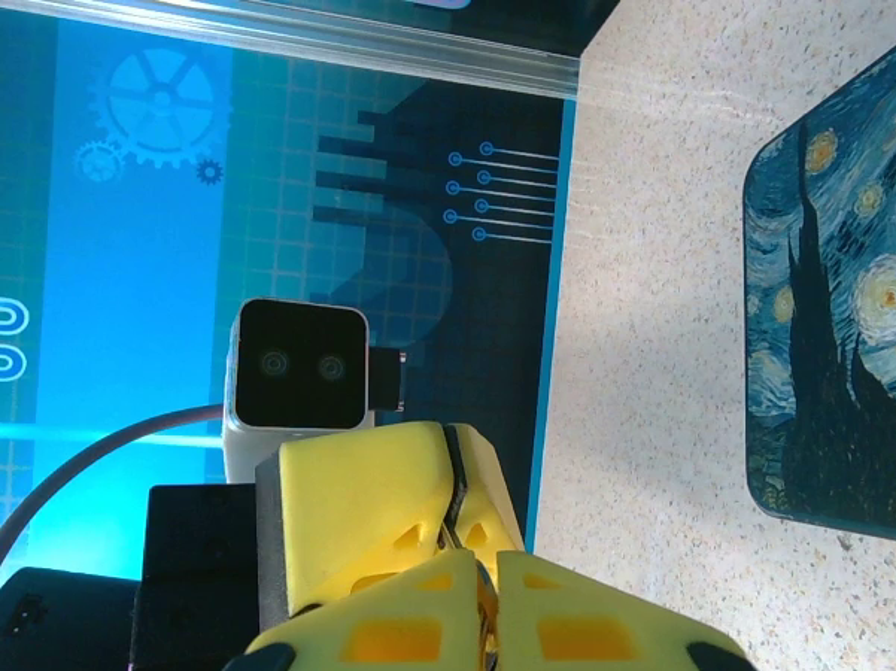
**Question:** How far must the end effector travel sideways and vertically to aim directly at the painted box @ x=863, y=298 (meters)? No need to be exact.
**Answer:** Move 0.10 metres to the right and 0.02 metres up to align with the painted box @ x=863, y=298.

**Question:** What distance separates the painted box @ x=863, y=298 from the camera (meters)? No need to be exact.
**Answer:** The camera is 0.16 metres from the painted box @ x=863, y=298.

